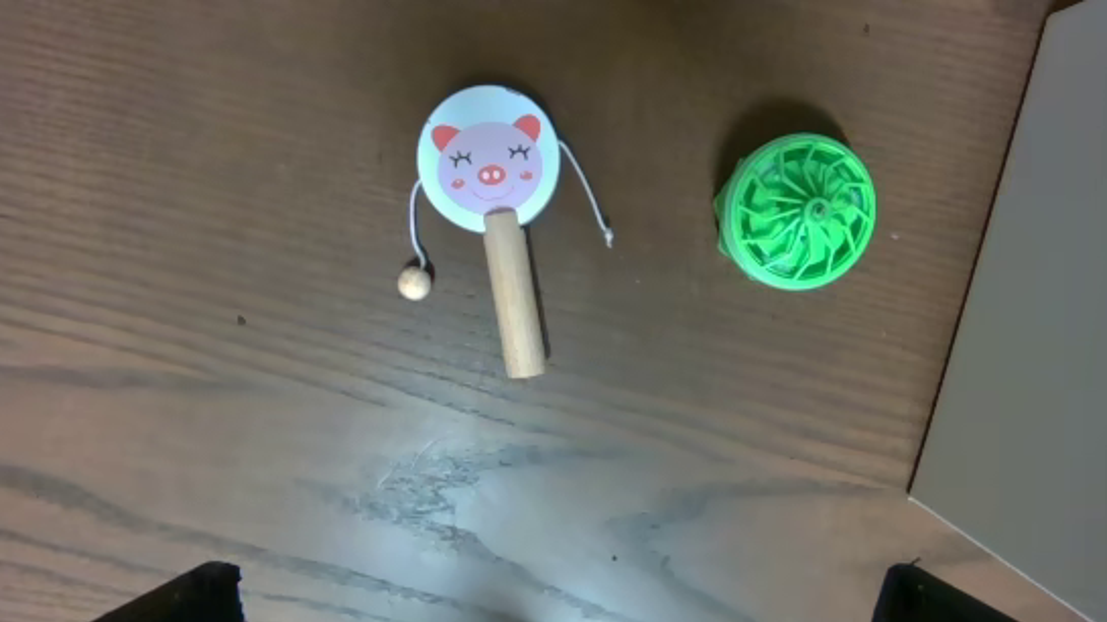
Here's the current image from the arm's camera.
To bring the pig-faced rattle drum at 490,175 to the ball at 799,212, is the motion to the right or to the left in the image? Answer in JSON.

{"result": "right"}

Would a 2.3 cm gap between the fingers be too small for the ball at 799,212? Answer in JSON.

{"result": true}

